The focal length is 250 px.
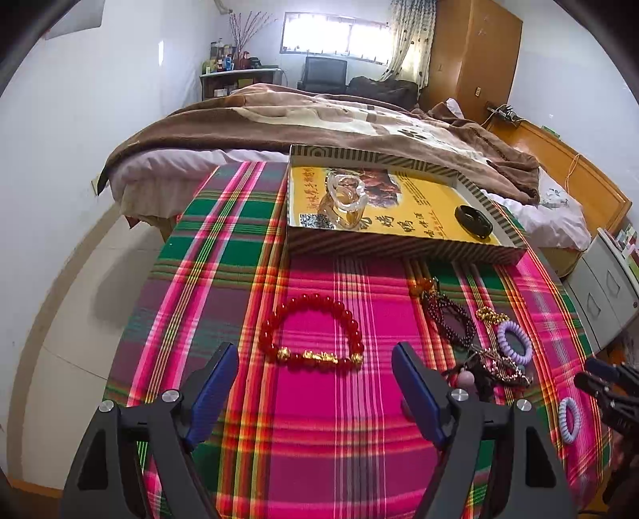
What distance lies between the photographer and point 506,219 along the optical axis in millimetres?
289

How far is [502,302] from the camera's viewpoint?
224 mm

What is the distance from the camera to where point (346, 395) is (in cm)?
15.2

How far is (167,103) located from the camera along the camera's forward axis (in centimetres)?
123.6

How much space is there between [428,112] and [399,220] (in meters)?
1.990

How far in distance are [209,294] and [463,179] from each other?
466 millimetres

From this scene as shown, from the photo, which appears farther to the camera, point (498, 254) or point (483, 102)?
point (483, 102)

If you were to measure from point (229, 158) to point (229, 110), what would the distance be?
0.287 meters

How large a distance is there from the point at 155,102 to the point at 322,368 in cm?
194.8

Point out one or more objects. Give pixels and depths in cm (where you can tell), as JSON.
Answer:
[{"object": "clear bangle", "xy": [346, 200]}, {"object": "red bead bracelet", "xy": [312, 333]}, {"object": "plaid-covered table", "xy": [320, 459], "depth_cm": 12.1}, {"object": "shallow striped box", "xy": [399, 248], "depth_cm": 23.1}]

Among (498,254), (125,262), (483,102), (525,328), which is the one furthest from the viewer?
(483,102)

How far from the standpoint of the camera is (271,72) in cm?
165.2

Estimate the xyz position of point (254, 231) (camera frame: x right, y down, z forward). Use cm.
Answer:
(-6.7, -5.1, 25.4)

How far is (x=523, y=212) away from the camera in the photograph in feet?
1.900

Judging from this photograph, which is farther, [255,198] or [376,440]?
[255,198]

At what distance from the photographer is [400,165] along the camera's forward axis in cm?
39.1

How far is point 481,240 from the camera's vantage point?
29.3 cm

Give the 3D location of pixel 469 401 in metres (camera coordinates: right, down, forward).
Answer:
(0.053, 0.043, 0.065)
